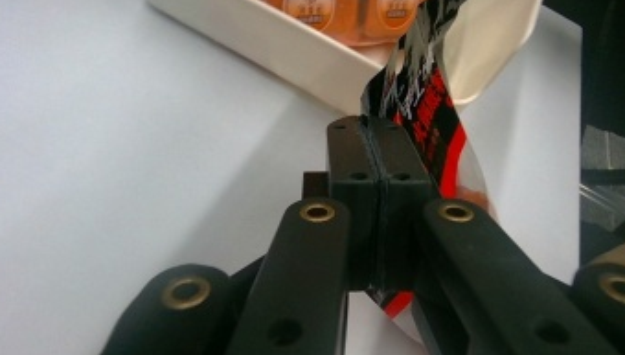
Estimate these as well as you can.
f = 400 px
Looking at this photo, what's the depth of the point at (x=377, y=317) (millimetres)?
187 mm
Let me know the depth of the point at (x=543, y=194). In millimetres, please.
262 mm
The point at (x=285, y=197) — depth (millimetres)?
212 mm
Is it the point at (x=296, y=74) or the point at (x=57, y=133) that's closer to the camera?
The point at (x=57, y=133)
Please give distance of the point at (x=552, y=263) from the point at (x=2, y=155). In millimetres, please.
296 mm
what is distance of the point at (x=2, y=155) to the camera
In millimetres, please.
190 mm
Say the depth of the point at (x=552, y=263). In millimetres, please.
232 mm
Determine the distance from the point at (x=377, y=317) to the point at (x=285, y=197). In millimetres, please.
75 mm
